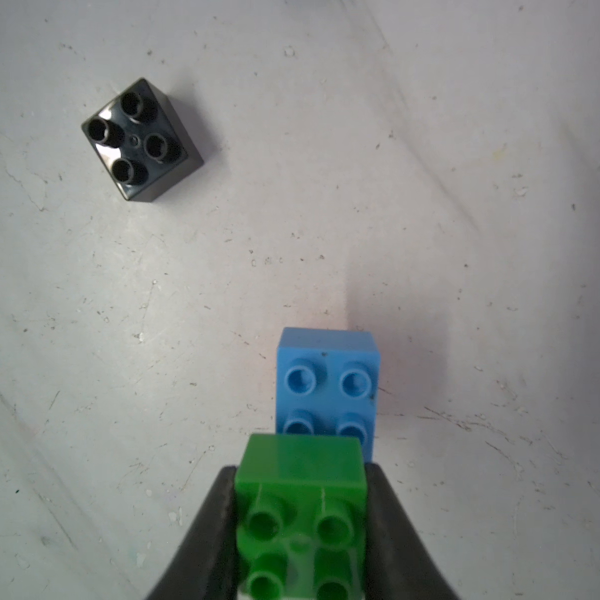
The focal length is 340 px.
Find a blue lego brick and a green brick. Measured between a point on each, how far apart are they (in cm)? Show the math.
Blue lego brick: pixel (327, 363), depth ≈ 10.1 cm
Green brick: pixel (300, 476), depth ≈ 7.7 cm
Gap in the image plane ≈ 2.1 cm
Depth gap = 10.1 - 7.7 = 2.4 cm
Distance = √(gap in the image plane² + depth gap²) = √(2.1² + 2.4²) = 3.2 cm
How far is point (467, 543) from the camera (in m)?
0.18
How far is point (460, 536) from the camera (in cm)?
17.9
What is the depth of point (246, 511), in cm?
7.7
